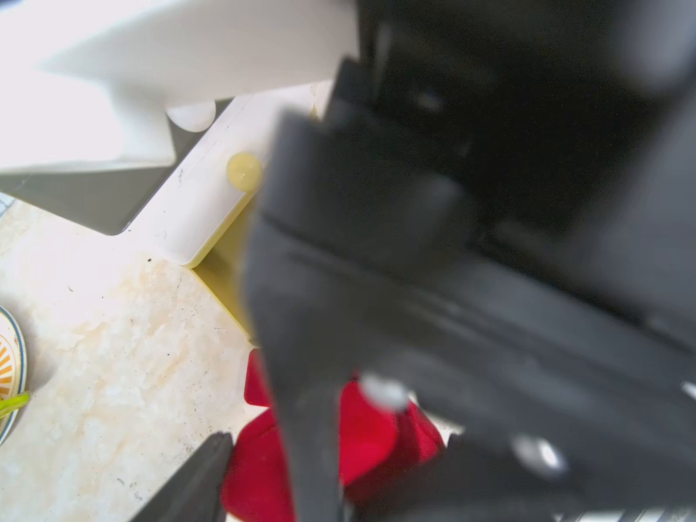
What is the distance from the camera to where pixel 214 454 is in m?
0.07

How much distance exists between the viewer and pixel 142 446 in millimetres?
295

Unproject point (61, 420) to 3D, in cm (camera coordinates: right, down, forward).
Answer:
(-33.3, 17.3, 31.0)

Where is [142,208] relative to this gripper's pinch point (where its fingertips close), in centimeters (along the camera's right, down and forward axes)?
(-14.2, -9.0, 11.0)

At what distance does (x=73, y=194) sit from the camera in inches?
6.41

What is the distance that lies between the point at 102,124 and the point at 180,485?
70mm

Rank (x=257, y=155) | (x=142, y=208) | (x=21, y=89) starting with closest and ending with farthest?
(x=21, y=89) < (x=142, y=208) < (x=257, y=155)

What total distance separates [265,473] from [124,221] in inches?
7.71

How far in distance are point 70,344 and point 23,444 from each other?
0.11 m

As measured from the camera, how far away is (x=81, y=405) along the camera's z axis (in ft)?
1.03

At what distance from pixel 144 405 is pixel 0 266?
295 mm

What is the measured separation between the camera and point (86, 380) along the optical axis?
319 millimetres

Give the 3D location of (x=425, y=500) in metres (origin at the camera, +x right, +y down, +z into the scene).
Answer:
(0.016, 0.046, 0.058)

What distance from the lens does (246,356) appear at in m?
0.31

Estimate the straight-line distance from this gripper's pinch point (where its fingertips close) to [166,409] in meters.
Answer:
0.30

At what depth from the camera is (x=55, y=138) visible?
0.05 m

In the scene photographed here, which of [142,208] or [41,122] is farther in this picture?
[142,208]

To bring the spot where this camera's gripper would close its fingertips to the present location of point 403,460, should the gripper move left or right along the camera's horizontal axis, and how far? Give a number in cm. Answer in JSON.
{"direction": "right", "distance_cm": 2.0}

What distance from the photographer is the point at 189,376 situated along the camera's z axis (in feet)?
1.01

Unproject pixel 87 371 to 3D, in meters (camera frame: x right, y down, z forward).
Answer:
(-0.311, 0.124, 0.322)

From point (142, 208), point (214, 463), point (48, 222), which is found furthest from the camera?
point (48, 222)

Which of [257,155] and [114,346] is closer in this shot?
[257,155]

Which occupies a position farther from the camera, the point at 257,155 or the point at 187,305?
the point at 187,305

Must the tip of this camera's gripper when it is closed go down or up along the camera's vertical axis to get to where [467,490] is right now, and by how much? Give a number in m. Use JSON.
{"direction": "up", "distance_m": 0.016}

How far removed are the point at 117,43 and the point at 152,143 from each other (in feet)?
0.07

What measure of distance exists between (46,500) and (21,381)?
128mm

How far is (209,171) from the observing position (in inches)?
9.16
